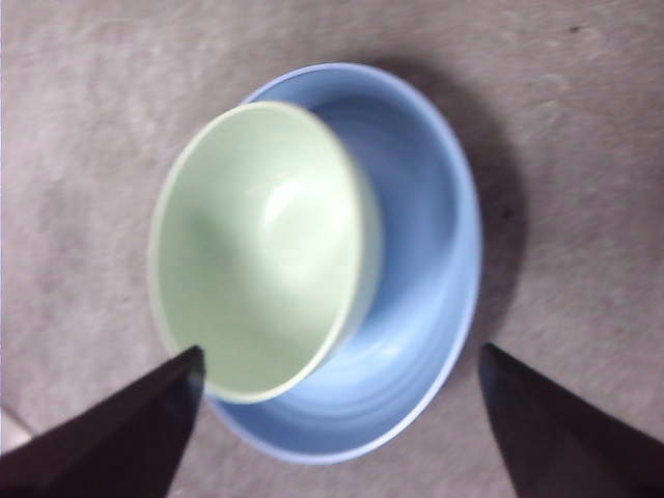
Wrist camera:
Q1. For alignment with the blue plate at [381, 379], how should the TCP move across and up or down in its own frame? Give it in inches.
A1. The alignment correction needed for the blue plate at [381, 379] in the gripper's frame is 0.8 in to the right and 3.0 in down.

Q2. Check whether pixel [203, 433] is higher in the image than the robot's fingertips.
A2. No.

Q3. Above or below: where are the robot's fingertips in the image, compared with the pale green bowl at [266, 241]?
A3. In the image, the robot's fingertips are below the pale green bowl at [266, 241].

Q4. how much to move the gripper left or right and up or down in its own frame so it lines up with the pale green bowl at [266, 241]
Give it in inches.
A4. Shift 1.8 in to the left and 1.0 in down.

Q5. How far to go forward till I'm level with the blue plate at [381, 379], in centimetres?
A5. Around 9.3 cm forward.

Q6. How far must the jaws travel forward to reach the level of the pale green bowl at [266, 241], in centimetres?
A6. Roughly 15.8 cm.

